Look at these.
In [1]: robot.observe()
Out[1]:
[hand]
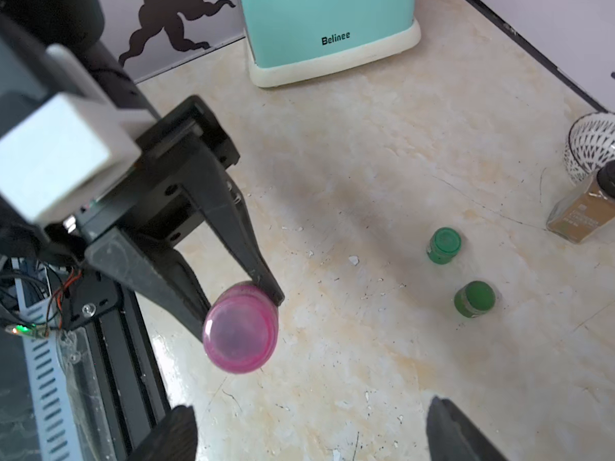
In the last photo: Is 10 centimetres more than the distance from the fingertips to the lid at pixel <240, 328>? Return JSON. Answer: {"result": true}
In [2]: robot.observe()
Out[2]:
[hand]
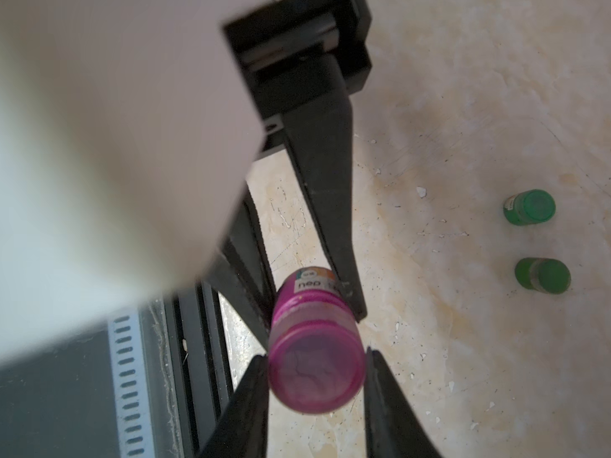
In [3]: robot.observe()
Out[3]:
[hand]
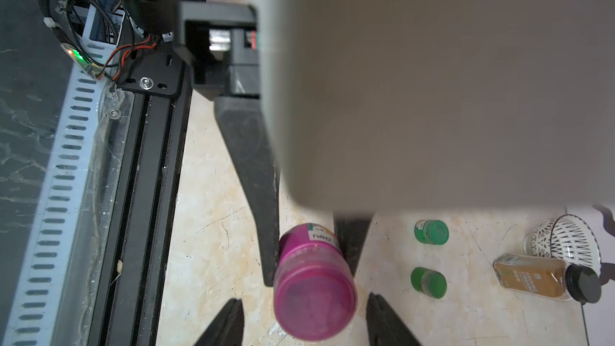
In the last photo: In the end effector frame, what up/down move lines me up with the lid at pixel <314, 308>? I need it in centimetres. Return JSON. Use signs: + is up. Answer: {"up_cm": 0.2}
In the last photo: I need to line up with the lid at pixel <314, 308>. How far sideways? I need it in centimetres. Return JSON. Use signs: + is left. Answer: {"left_cm": -0.4}
